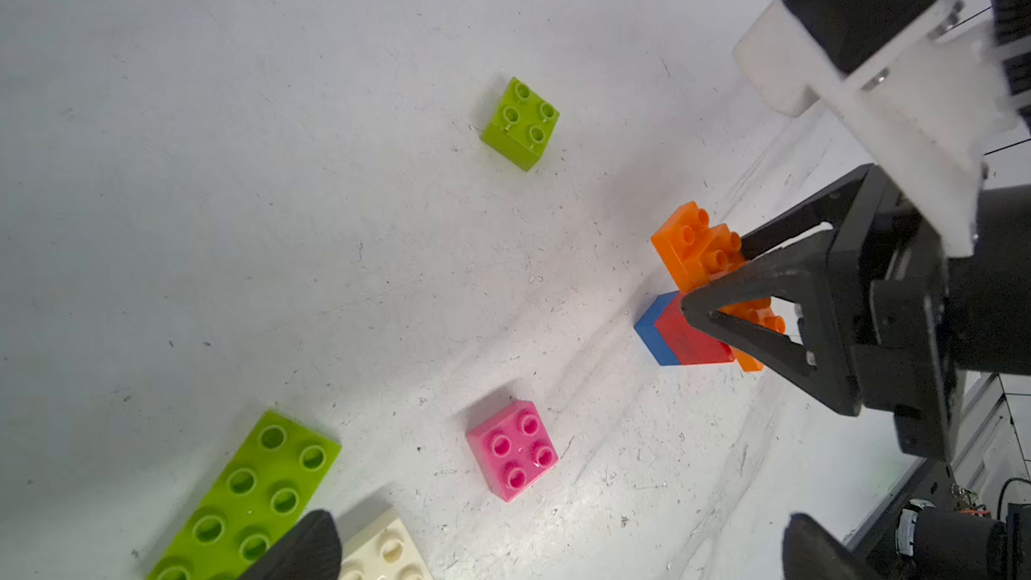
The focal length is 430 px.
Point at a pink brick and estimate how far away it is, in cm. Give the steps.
Position in the image: (510, 443)
Endpoints: (496, 414), (530, 484)
Size in the image = √((530 − 496)² + (484 − 414)²) = 78 px
Physical size ≈ 3.5 cm
Distance = focal length × physical size ÷ size in the image = 430 × 3.5 ÷ 78 = 19.3 cm
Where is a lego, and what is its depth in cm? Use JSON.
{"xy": [257, 497], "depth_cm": 15.9}
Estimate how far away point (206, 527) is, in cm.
15.2
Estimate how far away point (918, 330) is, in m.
0.12
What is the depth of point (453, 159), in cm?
22.6
